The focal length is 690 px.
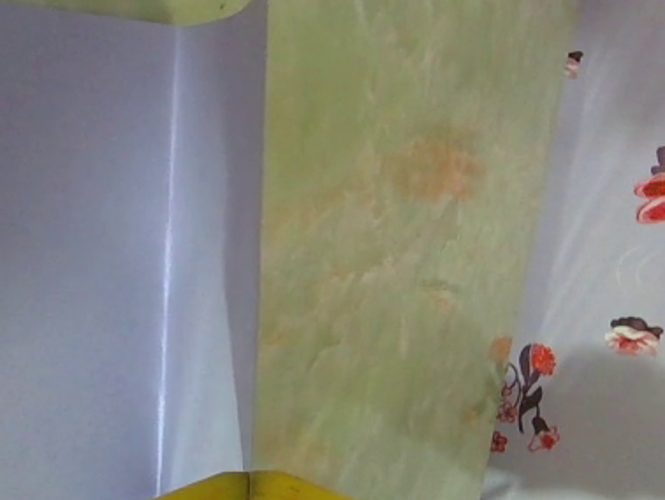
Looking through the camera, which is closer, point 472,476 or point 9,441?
point 9,441

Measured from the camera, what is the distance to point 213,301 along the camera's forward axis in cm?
16.2

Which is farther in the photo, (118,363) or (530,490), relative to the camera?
(530,490)

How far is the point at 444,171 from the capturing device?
37.2 cm

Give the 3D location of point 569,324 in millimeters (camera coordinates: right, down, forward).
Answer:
(226, 72, 702)

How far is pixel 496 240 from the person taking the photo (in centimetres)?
52.3

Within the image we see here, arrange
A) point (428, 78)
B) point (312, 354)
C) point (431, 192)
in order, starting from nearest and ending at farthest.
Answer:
point (312, 354) < point (428, 78) < point (431, 192)

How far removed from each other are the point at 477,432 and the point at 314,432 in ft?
1.15

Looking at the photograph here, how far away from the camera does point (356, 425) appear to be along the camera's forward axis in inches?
12.45

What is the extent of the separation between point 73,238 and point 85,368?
3.0 centimetres

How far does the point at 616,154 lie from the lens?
0.69 metres

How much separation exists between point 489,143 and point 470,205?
0.05 m

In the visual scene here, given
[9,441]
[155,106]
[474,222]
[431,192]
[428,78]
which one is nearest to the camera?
[9,441]

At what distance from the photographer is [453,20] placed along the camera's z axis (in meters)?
0.34

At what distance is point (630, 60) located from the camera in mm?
690

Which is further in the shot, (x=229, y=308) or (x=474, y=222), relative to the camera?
(x=474, y=222)

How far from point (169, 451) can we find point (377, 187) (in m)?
0.15

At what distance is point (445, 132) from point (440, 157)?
0.044 ft

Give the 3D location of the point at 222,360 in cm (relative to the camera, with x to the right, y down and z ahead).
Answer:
(-2.6, 2.6, 16.3)

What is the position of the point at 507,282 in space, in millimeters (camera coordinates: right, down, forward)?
(141, 27, 589)

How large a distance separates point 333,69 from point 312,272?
0.07 meters

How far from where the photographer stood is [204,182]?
6.32 inches

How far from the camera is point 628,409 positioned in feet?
2.22
